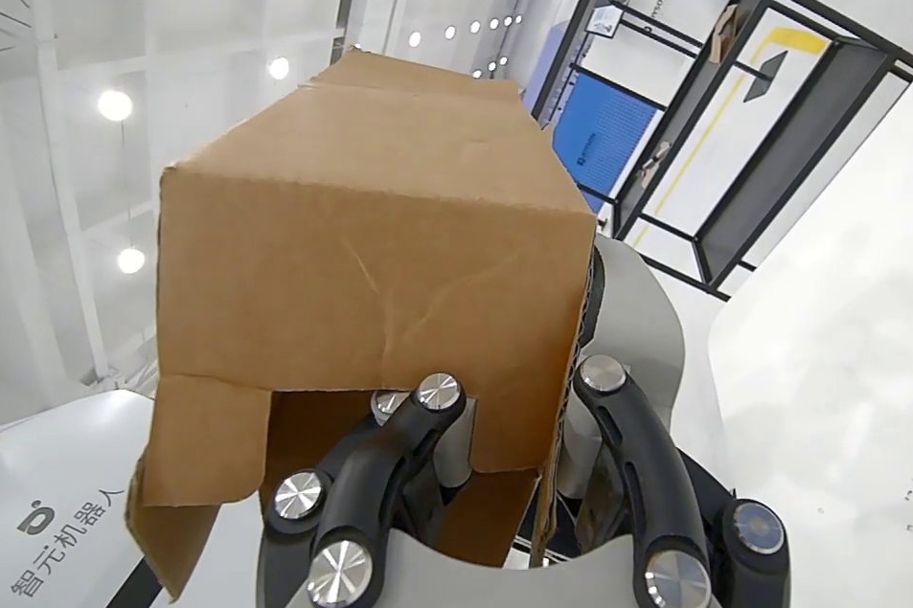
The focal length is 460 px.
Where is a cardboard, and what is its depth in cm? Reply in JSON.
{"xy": [389, 227], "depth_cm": 9.8}
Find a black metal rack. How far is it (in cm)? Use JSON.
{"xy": [857, 58], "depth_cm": 114.3}
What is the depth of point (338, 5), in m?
4.49
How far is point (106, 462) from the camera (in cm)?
32.2
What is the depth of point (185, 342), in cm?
9.5
